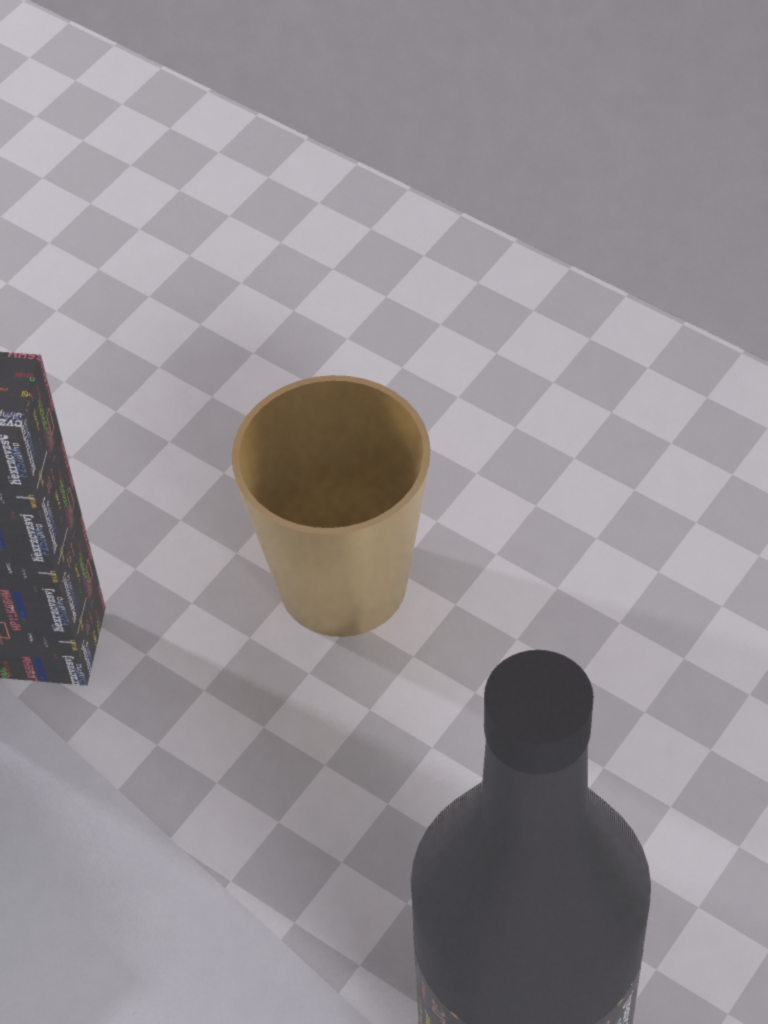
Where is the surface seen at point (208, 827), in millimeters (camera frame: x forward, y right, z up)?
(912, -74, -133)

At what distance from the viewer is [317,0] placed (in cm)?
243.4

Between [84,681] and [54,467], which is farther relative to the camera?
[84,681]

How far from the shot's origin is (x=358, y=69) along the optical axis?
236.7 cm

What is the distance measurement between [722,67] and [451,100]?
0.973 ft

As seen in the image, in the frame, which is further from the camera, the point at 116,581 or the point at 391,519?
the point at 116,581

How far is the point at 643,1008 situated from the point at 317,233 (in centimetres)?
44.1

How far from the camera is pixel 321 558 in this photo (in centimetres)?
89.8

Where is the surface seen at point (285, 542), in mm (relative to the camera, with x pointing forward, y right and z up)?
(895, -41, -13)

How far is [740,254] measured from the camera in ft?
7.187

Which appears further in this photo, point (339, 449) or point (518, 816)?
point (339, 449)

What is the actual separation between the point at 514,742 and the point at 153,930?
341 mm

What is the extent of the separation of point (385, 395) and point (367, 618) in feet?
0.335

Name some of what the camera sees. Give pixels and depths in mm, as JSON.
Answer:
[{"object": "bottle", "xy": [530, 870], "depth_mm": 639}]

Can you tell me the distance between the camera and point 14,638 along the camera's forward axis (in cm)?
92.6

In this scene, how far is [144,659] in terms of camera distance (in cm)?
96.1

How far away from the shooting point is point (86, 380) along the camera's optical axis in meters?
1.056

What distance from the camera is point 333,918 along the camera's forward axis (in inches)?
34.87
